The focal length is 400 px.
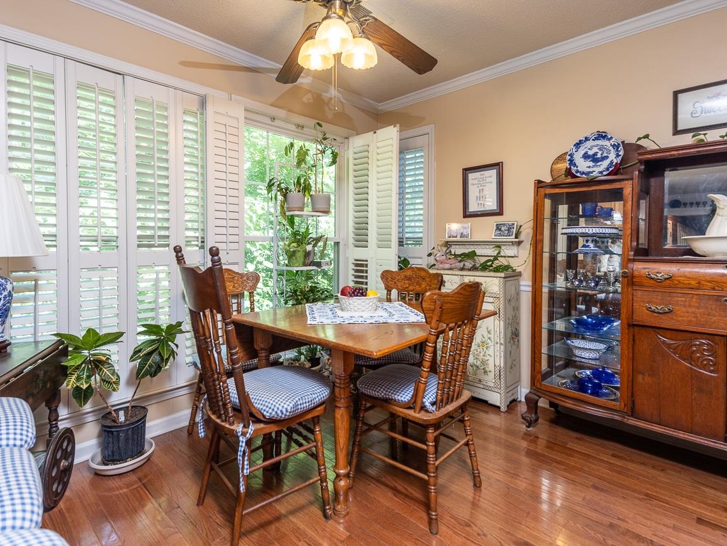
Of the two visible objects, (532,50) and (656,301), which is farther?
(532,50)

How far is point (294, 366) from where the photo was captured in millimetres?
2045

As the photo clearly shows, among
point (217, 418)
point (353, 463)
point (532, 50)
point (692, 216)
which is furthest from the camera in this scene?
point (532, 50)

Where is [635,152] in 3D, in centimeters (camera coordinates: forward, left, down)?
(261, -172, -77)

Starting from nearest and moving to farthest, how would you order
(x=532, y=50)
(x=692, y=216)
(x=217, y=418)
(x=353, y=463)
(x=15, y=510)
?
(x=15, y=510) → (x=217, y=418) → (x=353, y=463) → (x=692, y=216) → (x=532, y=50)

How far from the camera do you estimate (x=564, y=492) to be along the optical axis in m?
1.96

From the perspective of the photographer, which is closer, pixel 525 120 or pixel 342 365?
pixel 342 365

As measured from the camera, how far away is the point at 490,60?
309cm

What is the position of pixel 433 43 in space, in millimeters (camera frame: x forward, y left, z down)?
(2817, -487, -1603)

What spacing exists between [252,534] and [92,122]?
2275 mm

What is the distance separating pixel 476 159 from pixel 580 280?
4.31 feet

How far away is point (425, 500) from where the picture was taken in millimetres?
1879

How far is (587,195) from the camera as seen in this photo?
8.52 ft

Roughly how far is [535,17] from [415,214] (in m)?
1.71

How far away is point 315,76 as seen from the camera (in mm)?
3267

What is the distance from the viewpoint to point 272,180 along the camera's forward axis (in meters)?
3.13

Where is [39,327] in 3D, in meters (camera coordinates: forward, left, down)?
(2.03, 1.71, 0.29)

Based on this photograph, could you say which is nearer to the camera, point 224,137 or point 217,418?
point 217,418

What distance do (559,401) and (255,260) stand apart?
7.76ft

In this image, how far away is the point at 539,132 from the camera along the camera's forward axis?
303cm

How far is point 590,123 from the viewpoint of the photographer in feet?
9.20

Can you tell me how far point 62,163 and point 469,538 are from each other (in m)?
2.68

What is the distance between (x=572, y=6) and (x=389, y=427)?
2693 mm
